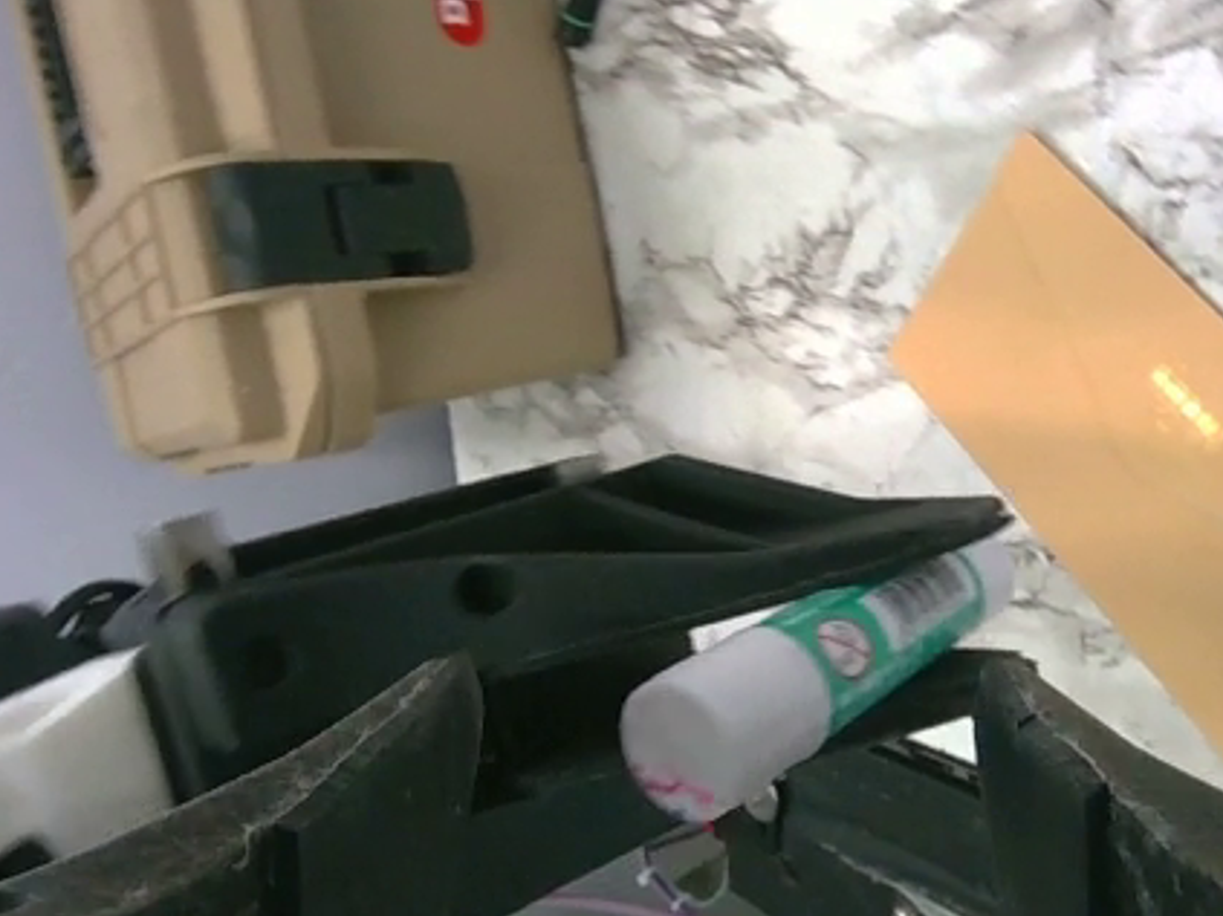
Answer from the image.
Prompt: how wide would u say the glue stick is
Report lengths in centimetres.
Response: 1.8

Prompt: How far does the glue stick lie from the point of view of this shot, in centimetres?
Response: 14.3

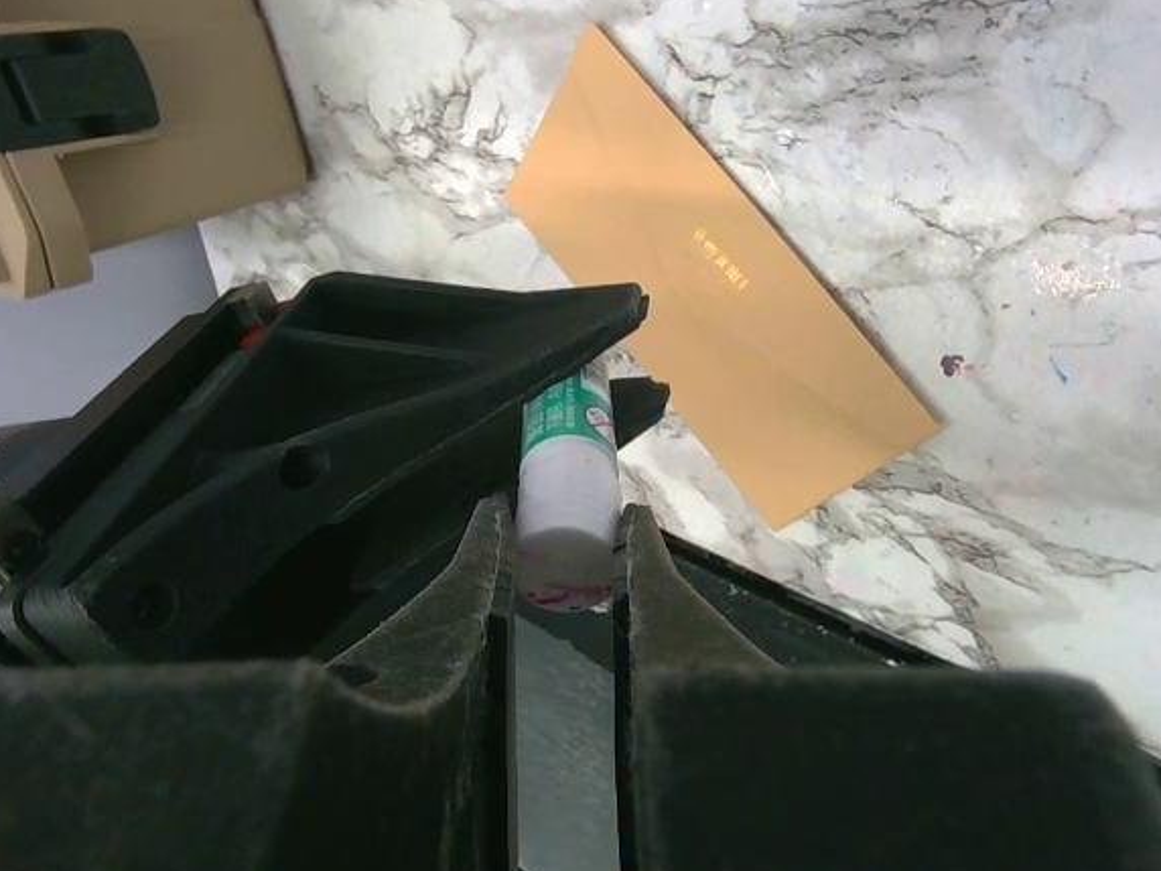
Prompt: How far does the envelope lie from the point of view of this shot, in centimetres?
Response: 34.5

